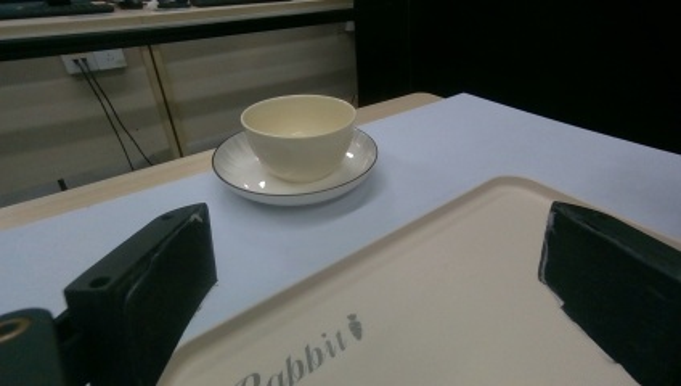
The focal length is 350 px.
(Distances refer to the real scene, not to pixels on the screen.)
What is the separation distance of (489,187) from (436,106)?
25.4 centimetres

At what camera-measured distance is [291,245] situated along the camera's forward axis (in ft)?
1.007

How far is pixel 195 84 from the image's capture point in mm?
1403

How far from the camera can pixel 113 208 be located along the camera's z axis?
356 millimetres

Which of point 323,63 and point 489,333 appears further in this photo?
point 323,63

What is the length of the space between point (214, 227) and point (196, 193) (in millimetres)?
67

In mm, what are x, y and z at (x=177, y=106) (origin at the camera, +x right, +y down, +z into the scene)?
(-661, -349, 1406)

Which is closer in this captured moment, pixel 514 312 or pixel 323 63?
pixel 514 312

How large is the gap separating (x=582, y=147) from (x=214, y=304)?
470mm

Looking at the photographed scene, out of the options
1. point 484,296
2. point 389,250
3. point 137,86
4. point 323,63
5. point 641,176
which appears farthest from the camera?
point 323,63

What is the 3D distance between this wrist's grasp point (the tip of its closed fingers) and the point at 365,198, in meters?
0.250

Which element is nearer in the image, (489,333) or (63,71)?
(489,333)

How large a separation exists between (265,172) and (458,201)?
8.26 inches

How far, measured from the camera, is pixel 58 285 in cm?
27.3

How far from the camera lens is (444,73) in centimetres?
120.7

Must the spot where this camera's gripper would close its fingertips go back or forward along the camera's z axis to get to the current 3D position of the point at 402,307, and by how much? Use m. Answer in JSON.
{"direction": "forward", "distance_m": 0.132}

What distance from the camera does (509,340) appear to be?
0.734 feet

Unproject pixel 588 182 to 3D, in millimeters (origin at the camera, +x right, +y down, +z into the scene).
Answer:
(272, -12, 380)

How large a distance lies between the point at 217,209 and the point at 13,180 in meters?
1.299

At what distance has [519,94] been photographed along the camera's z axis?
98.0cm

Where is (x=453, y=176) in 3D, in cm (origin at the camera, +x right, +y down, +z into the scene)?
(12.9, -2.0, 39.8)

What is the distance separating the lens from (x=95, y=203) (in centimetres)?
39.8

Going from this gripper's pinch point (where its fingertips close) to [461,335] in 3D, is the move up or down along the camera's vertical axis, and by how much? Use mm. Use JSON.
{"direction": "down", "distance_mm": 85}

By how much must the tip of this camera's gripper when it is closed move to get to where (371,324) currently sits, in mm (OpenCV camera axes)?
(11, 80, 120)

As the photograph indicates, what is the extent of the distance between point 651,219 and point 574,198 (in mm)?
71

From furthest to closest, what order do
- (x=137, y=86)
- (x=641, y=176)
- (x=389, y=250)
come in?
1. (x=137, y=86)
2. (x=641, y=176)
3. (x=389, y=250)

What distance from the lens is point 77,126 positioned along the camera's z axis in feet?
3.996
